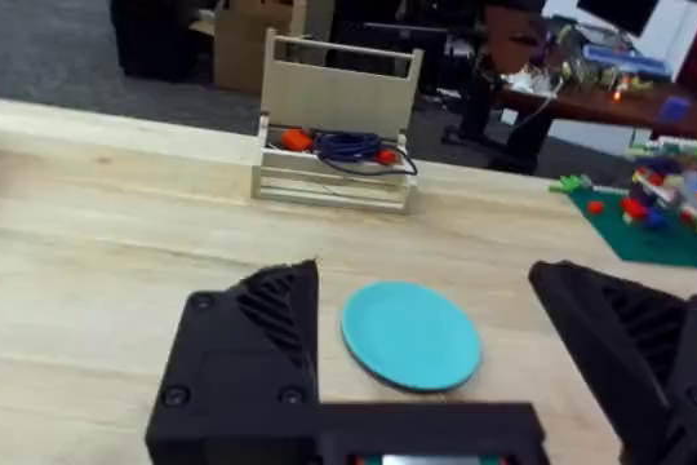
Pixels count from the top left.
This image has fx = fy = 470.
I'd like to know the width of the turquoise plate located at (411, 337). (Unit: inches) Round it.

5 in

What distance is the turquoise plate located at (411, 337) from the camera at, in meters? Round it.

0.39 m

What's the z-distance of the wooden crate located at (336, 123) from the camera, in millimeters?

592 mm

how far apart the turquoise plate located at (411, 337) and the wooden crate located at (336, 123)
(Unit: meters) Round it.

0.31 m

